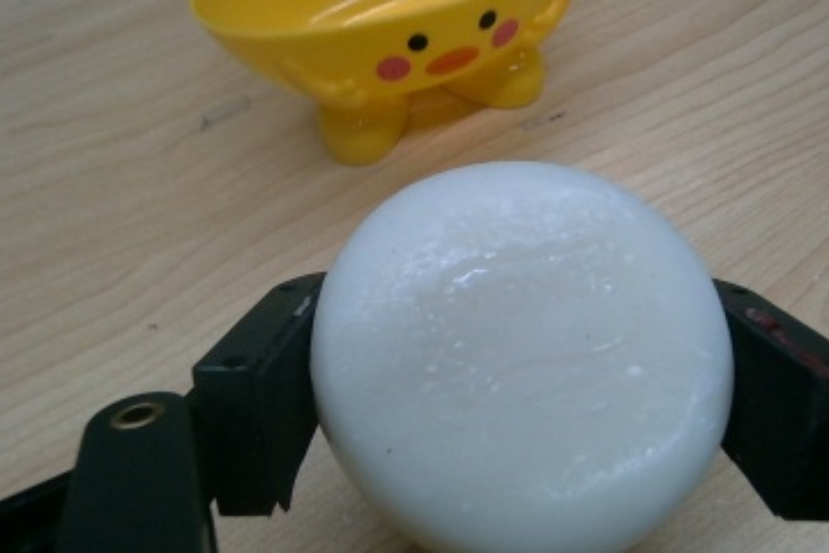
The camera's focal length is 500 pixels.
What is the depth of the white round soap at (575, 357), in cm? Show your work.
Real span ≈ 6.4 cm
Opposite edges: (314, 357), (731, 357)
Span in the image = 731 − 314 = 417 px
Depth = focal length × real span / span in the image = 500 × 6.4 / 417 = 7.7 cm
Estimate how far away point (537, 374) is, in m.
0.071
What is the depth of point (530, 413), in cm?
7.0
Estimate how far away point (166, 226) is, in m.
0.173
